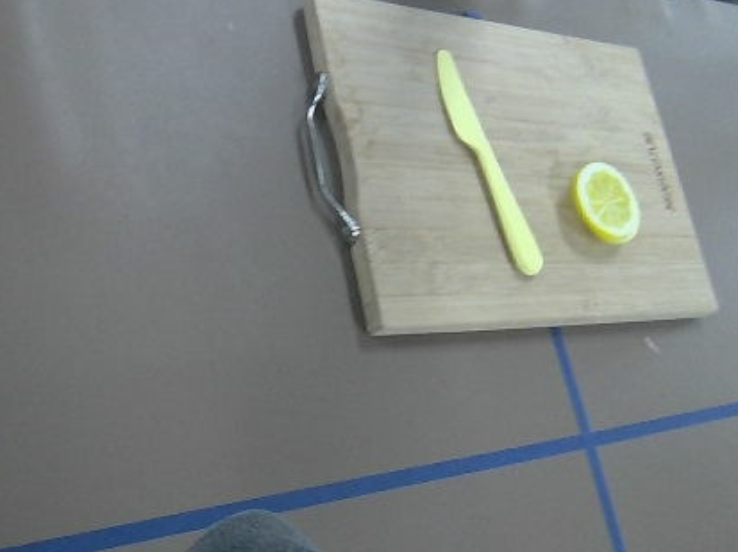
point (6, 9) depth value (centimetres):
46
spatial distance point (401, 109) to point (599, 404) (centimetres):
25
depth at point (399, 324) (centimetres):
51
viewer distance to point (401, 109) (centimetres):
57
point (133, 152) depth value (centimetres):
47
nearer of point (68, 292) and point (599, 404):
point (68, 292)
